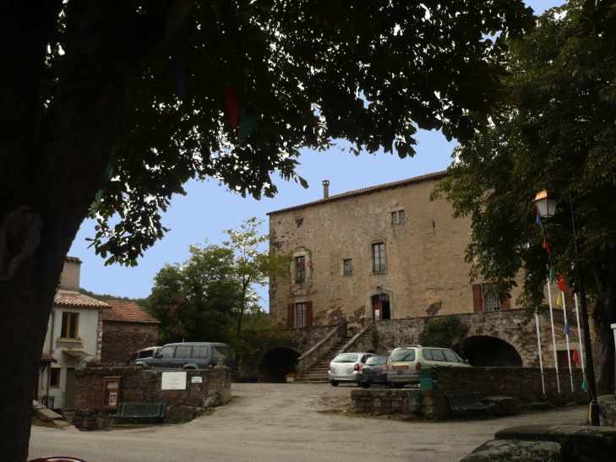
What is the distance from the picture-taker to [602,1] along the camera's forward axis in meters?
5.37

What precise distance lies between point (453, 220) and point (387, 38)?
2604 centimetres

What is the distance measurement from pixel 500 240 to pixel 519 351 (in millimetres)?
12807

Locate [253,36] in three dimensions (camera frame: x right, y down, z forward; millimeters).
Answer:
(-632, -2237, 6852)

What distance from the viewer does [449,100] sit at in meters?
6.56

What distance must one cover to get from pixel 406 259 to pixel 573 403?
16059mm

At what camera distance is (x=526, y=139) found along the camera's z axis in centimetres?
1379

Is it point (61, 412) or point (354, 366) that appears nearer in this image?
point (354, 366)

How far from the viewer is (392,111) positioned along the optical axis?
652cm

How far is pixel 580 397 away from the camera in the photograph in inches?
772

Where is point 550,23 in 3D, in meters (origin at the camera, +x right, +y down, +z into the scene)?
(5.77, -4.95, 14.16)

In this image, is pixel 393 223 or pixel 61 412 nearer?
pixel 61 412

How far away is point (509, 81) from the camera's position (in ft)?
45.3

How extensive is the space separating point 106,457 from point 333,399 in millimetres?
9709

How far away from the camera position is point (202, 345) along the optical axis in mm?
20971

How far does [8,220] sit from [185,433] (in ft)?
33.5

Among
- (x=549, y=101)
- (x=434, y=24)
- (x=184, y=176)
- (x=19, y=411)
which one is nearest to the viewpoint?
(x=19, y=411)

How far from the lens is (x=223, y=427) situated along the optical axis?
1347 centimetres

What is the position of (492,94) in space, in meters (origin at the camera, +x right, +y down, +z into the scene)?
(1.95, -1.45, 6.29)

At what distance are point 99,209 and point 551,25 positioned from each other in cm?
1123

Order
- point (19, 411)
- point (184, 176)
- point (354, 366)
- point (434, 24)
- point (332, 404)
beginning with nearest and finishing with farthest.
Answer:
1. point (19, 411)
2. point (434, 24)
3. point (184, 176)
4. point (332, 404)
5. point (354, 366)

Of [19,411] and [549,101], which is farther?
[549,101]

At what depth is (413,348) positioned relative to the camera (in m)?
18.6
